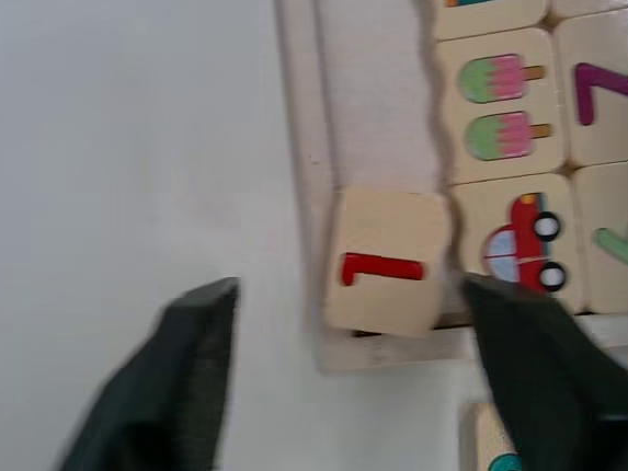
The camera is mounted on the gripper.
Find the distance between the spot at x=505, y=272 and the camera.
The camera sees the spot at x=505, y=272 at a depth of 10.7 centimeters.
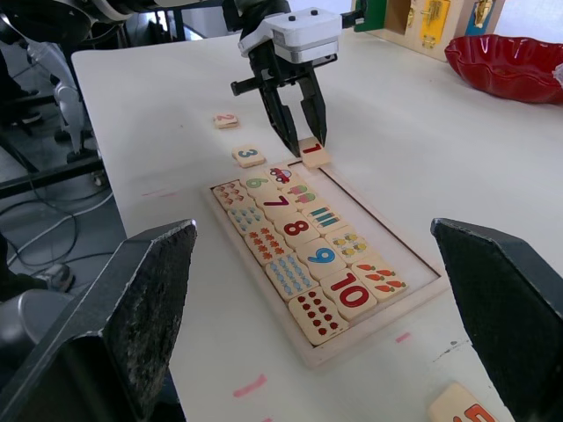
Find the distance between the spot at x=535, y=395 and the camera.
The camera sees the spot at x=535, y=395 at a depth of 6.3 centimeters.
